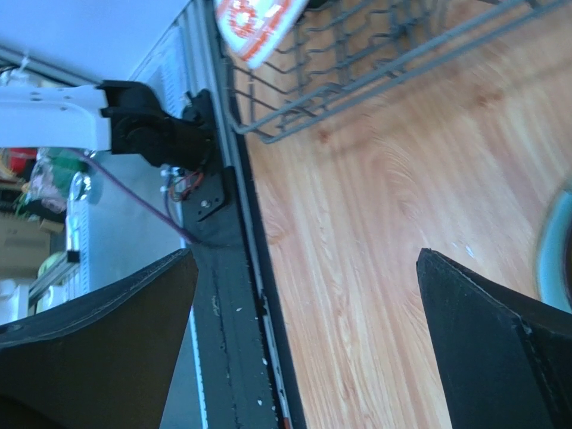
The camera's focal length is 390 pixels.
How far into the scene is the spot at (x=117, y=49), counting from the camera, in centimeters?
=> 75.1
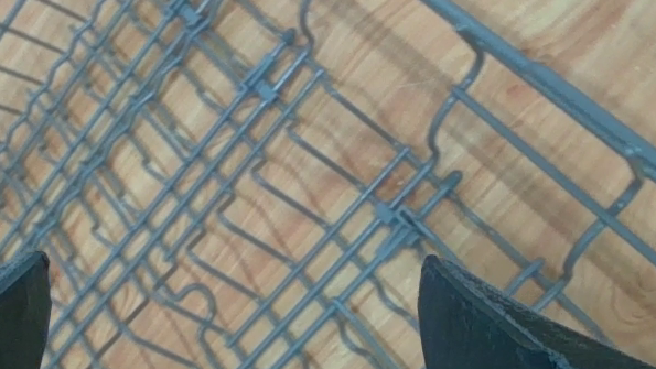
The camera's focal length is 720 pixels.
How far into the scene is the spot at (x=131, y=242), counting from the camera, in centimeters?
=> 45.5
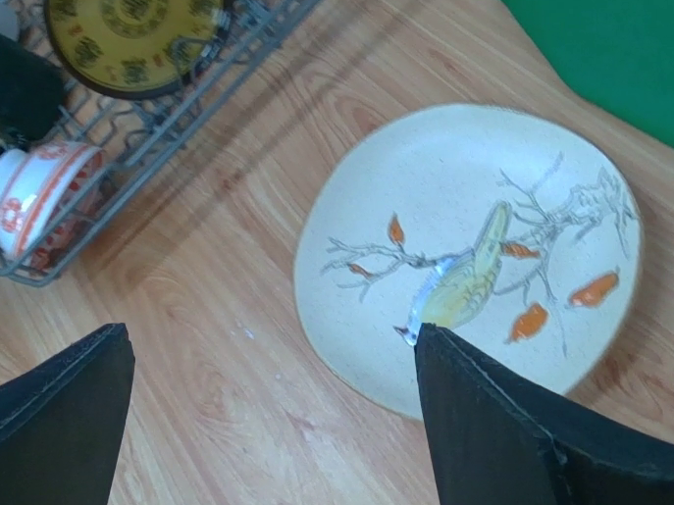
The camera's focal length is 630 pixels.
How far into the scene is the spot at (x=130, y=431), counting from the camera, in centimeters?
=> 45.5
